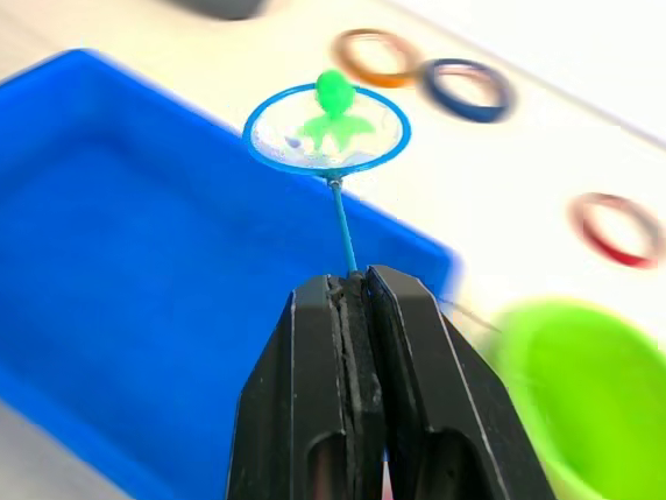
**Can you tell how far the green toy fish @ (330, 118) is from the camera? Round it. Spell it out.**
Nineteen centimetres.

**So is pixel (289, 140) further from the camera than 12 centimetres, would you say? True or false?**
True.

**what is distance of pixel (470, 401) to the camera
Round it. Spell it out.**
Six centimetres.

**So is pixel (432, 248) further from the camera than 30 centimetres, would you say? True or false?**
False.

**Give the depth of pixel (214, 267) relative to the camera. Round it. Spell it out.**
Twenty-eight centimetres.

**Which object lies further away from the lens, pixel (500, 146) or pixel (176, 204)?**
Pixel (500, 146).

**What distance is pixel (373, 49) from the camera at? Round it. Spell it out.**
Fifty centimetres.

